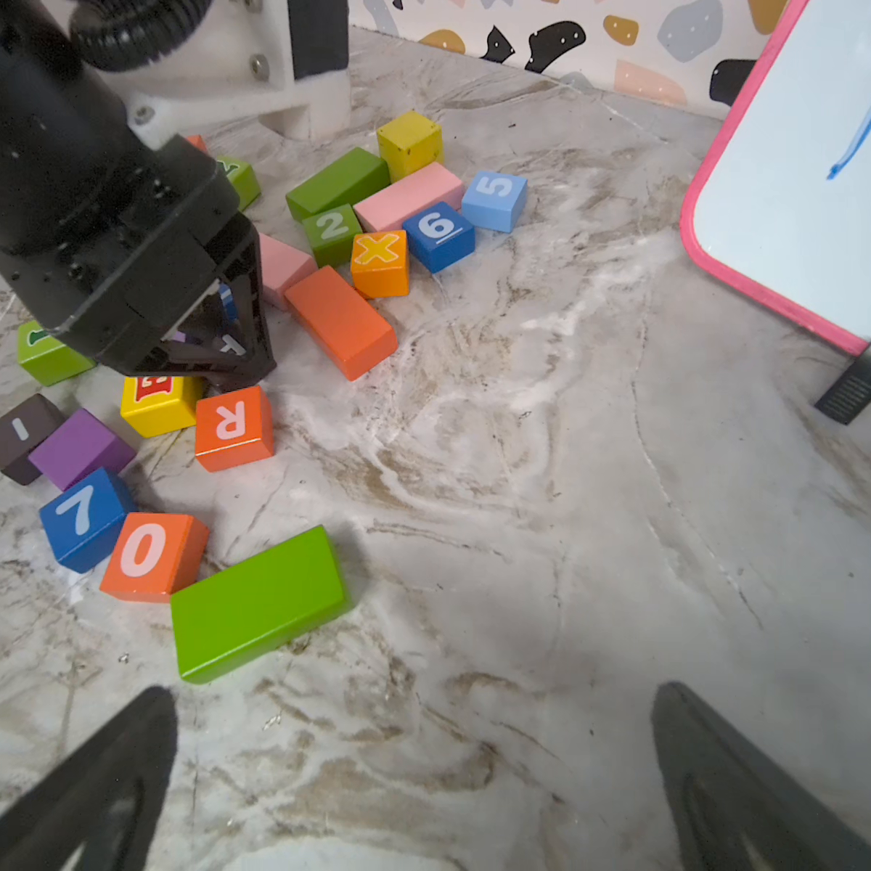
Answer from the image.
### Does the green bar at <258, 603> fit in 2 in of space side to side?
yes

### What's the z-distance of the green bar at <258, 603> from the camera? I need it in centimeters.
roughly 17.3 cm

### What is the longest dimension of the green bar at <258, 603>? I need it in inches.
roughly 2.4 in

